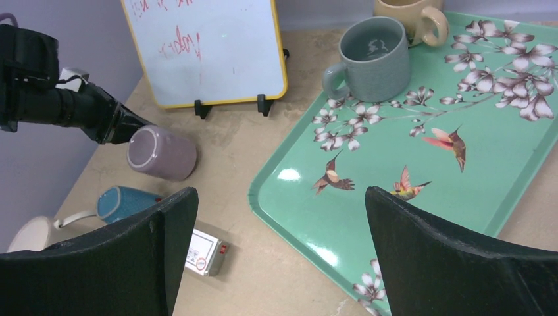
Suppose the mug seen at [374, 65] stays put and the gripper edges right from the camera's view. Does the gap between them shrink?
yes
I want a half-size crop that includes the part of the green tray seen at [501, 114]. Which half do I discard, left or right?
left
